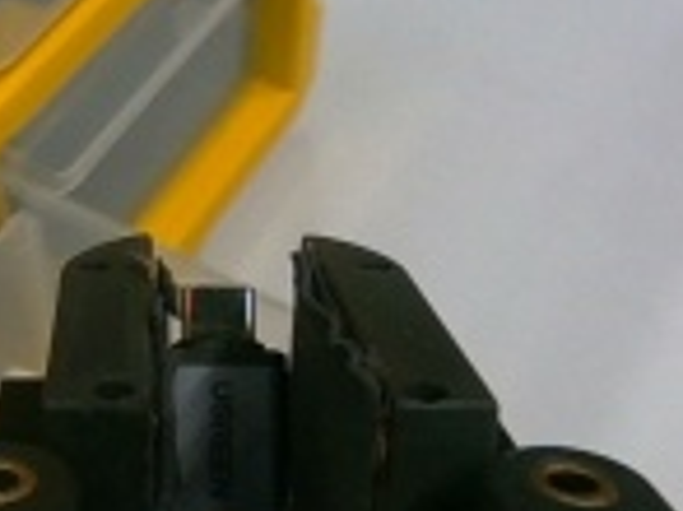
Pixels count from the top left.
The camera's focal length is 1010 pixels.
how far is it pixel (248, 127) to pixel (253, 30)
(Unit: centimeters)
3.0 cm

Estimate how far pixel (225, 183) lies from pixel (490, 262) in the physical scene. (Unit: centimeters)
8.6 cm

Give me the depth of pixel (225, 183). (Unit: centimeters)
30.4 cm

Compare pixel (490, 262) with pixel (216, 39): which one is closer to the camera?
Pixel (216, 39)

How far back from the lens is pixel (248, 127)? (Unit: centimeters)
31.6 cm

